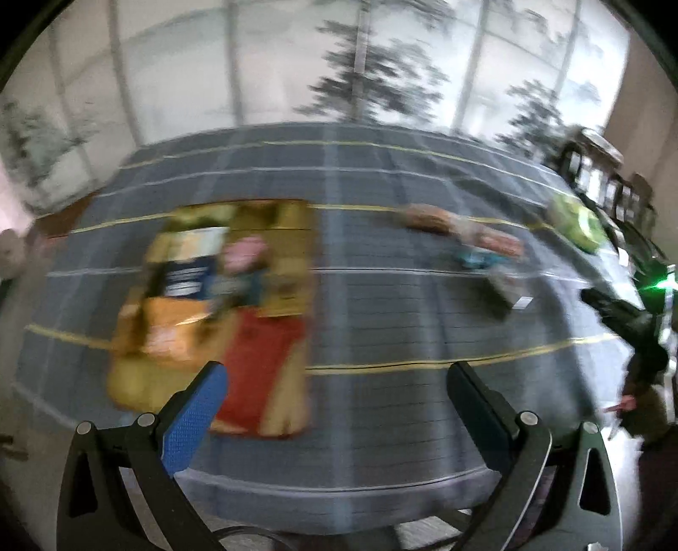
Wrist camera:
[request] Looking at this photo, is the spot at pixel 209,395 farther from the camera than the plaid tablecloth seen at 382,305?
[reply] No
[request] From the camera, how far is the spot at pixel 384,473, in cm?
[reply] 17.1 cm
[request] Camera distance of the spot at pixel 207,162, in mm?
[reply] 419 mm
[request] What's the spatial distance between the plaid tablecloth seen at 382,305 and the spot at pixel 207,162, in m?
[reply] 0.426 m
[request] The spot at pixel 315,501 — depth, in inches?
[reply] 6.1 in
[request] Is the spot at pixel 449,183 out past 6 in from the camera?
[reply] Yes
